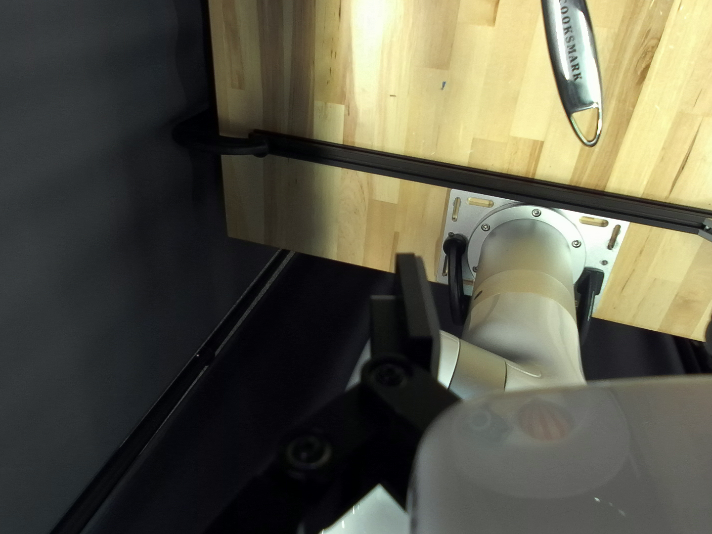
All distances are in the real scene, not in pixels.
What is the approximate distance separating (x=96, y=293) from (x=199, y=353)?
1.025 ft

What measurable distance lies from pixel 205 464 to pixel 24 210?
1.471 ft

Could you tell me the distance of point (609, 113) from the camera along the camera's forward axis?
500 mm

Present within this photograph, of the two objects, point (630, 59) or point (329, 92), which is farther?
point (329, 92)

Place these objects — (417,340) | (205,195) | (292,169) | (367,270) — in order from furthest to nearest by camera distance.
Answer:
(367,270) → (205,195) → (292,169) → (417,340)

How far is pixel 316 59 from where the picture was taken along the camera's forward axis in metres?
0.553

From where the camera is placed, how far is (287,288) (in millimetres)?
1067

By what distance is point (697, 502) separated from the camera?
61 mm

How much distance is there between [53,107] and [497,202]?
0.447m

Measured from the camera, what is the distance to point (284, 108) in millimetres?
592

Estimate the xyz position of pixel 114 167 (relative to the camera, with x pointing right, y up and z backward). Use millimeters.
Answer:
(-268, 110, -584)

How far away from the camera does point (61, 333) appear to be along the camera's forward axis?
1.845ft

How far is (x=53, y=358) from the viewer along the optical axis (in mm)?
558

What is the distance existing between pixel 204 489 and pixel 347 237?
0.411 metres

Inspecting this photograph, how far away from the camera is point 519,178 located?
55.5cm

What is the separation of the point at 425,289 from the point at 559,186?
47.5 cm

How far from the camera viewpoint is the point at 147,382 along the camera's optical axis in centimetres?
74.9

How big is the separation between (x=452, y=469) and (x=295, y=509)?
3.1 cm

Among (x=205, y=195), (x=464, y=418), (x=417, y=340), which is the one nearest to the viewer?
(x=464, y=418)

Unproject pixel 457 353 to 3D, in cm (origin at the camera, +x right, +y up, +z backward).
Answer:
(6.7, -5.7, -34.9)

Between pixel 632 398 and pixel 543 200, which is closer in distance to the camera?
pixel 632 398

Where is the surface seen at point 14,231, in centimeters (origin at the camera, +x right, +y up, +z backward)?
(-31.0, 3.2, -47.8)

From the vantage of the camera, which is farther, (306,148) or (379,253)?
(379,253)
